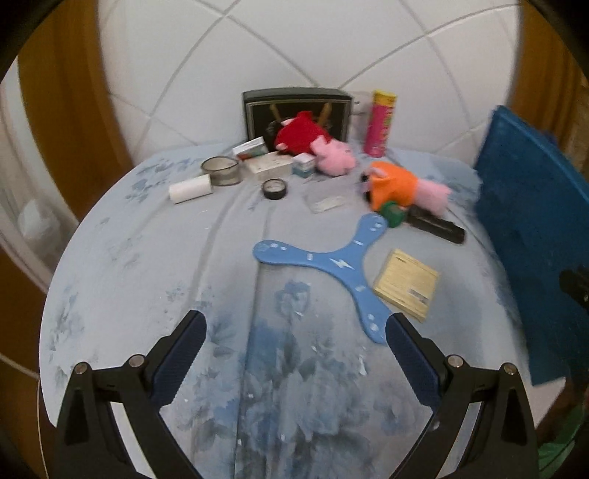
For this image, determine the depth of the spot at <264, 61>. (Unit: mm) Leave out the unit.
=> 481
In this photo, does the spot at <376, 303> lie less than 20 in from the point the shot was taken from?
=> Yes.
